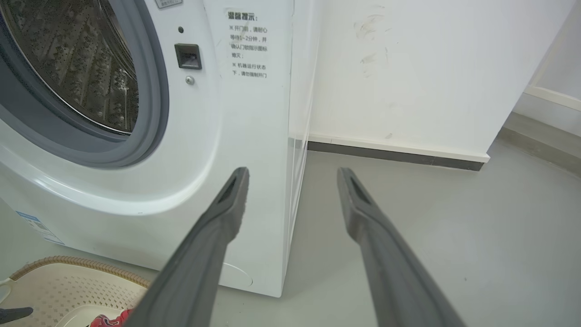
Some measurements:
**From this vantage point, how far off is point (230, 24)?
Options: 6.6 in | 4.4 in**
6.6 in

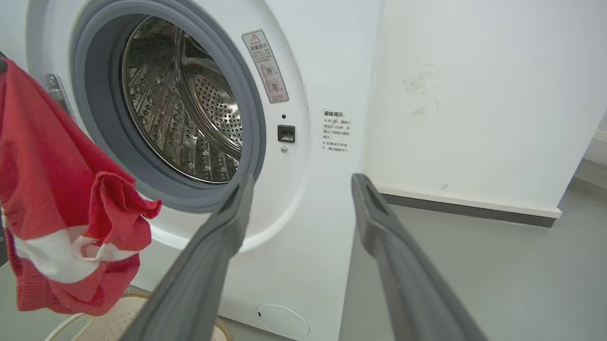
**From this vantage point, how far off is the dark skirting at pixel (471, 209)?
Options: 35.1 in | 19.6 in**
35.1 in

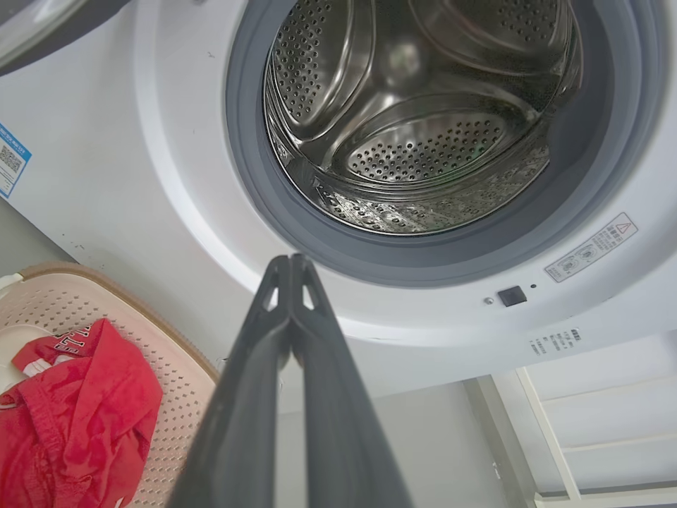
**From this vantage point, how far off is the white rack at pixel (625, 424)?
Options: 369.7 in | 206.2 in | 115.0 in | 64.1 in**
64.1 in

